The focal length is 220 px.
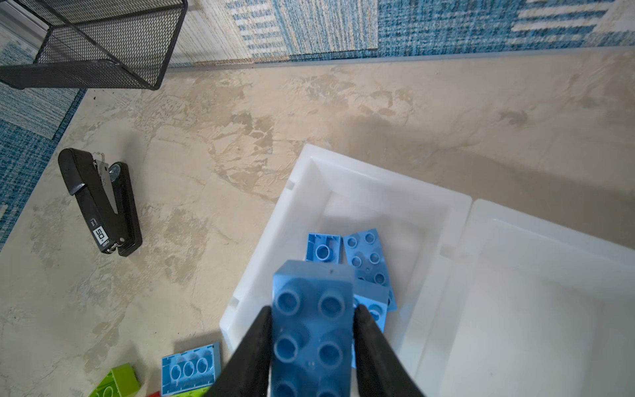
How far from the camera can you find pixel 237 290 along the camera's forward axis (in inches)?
6.32

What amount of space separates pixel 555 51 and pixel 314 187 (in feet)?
0.905

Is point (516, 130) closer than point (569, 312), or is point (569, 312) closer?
point (569, 312)

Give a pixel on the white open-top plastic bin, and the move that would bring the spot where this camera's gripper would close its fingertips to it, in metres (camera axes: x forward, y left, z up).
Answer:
(381, 177), offset (0.058, -0.047, 0.062)

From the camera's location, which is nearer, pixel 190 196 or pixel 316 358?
pixel 316 358

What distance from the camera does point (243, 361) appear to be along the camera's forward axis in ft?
0.216

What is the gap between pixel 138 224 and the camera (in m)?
0.313

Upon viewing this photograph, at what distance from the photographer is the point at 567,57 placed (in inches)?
8.55

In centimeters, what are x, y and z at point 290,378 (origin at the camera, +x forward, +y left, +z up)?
(8.1, 0.8, -6.2)

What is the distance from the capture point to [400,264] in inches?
7.83

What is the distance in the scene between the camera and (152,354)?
252 millimetres

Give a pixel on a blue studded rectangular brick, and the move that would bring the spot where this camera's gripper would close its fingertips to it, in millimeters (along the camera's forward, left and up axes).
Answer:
(313, 336), offset (-13, -1, 3)

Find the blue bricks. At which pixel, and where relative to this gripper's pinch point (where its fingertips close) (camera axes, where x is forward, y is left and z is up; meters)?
(369, 257), offset (0.094, -0.048, 0.002)

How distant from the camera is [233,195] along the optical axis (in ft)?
0.925

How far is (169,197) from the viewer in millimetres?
313

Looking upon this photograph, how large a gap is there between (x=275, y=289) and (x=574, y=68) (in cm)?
32.7

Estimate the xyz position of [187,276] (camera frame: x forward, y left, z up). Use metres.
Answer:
(0.267, 0.151, -0.090)

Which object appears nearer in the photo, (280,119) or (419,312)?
(419,312)

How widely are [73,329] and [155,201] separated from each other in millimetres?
184

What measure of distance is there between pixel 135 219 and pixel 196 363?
0.203m
